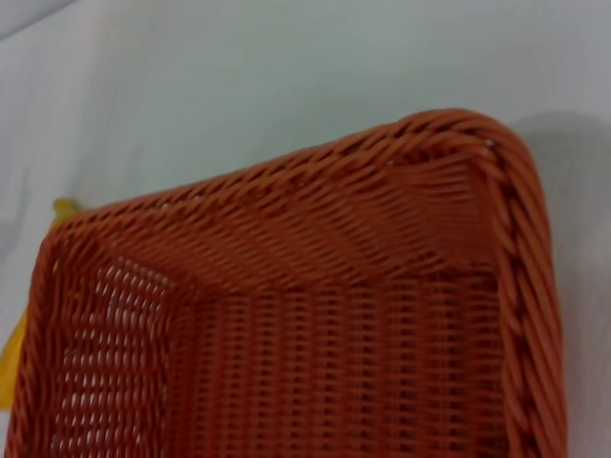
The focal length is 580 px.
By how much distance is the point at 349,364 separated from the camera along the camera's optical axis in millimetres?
318

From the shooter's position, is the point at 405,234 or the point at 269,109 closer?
the point at 405,234

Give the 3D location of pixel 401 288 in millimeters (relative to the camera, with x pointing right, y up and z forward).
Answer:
(48, -31, 309)

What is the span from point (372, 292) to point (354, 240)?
0.041 metres

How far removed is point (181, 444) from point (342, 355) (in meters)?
0.133

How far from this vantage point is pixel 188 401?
38.0 centimetres

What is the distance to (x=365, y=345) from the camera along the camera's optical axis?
31.4 cm

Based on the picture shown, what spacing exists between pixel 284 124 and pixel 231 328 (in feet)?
0.455

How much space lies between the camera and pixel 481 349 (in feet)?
0.918

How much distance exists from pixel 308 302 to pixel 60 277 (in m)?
0.147

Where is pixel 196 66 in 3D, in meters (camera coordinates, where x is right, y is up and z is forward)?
(-0.091, 0.129, 0.456)

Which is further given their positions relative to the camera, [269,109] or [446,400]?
[269,109]

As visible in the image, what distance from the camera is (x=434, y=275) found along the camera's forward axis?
0.302m

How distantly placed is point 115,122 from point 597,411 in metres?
0.426

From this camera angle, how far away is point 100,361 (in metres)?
0.356

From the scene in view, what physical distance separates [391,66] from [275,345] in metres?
0.181

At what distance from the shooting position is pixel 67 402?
13.29 inches

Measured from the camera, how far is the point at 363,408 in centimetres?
31.1

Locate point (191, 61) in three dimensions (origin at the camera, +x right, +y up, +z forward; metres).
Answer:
(-0.095, 0.134, 0.460)

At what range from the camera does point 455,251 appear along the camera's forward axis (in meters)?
0.284

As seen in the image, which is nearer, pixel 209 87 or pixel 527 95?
pixel 527 95
